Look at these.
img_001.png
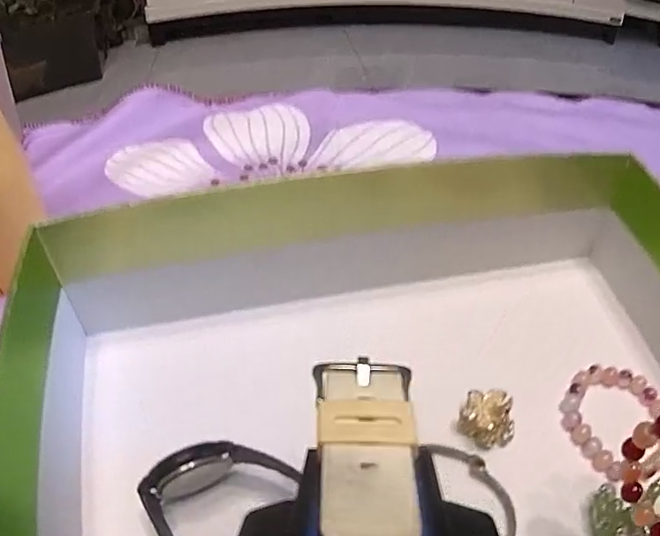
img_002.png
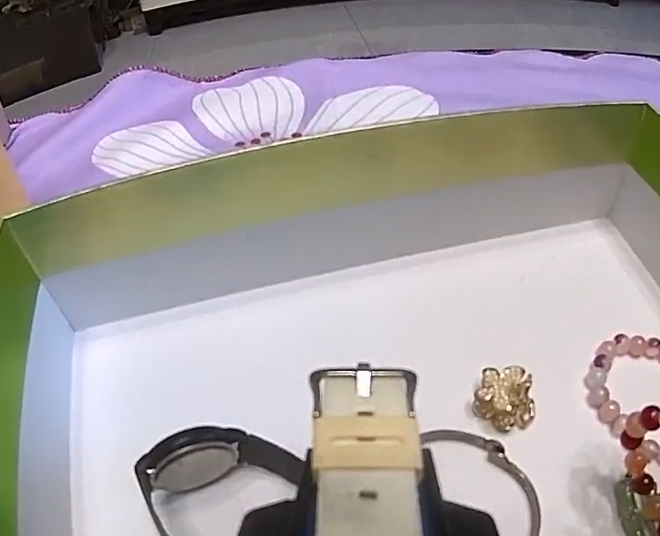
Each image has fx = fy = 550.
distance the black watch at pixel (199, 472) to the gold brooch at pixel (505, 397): 11.0 cm
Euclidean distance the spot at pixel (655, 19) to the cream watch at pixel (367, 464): 223.9 cm
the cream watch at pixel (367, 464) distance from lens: 10.2 cm
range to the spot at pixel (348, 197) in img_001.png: 22.1 cm
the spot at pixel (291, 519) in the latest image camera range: 9.1 cm
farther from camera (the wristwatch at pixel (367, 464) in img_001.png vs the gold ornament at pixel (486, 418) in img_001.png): the gold ornament
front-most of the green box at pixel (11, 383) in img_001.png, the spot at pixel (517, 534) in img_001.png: the green box at pixel (11, 383) in img_001.png
